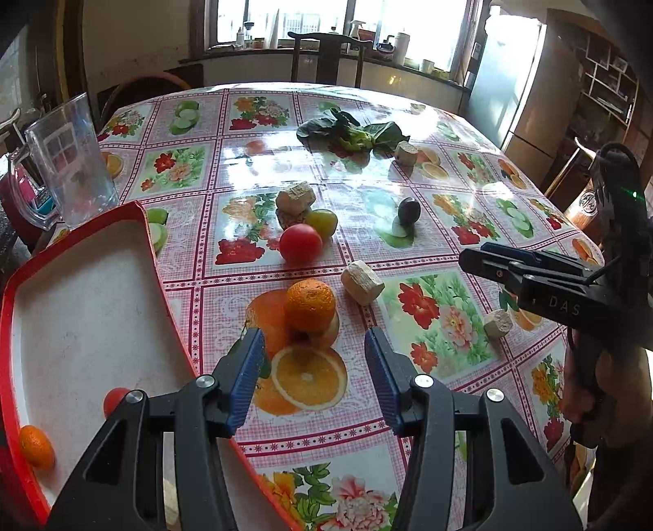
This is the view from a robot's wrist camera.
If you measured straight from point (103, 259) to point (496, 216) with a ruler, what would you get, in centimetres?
49.0 cm.
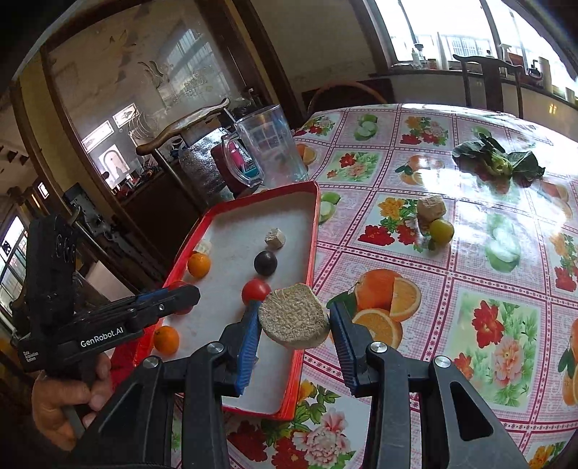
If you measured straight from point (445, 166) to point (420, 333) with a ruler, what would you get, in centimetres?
27.0 cm.
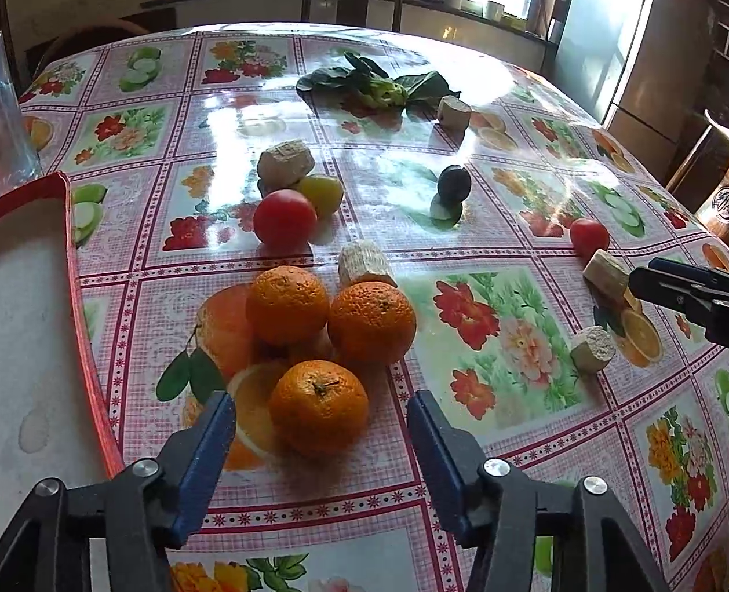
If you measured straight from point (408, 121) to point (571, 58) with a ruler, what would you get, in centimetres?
160.7 cm.
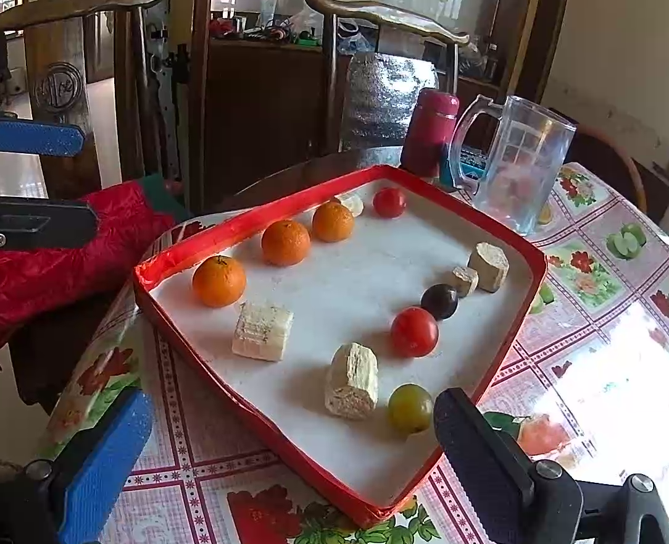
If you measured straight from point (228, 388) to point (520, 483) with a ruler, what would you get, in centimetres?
13.4 cm.
